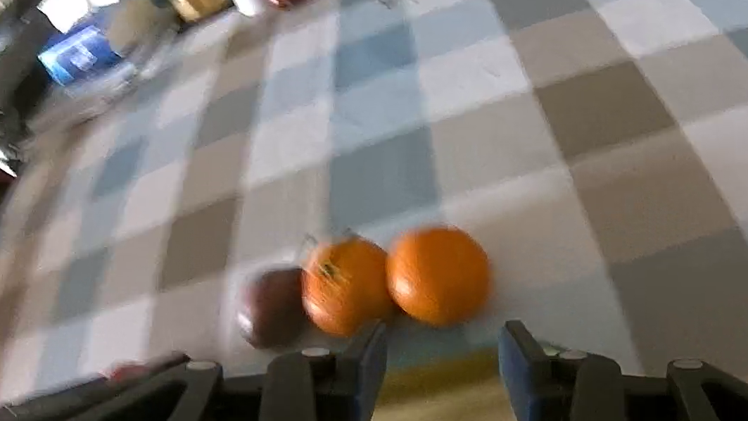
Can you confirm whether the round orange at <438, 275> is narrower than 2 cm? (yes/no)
No
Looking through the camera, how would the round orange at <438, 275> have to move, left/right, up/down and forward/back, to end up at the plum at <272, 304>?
Left by 7.2 cm, down by 1.7 cm, forward by 2.1 cm
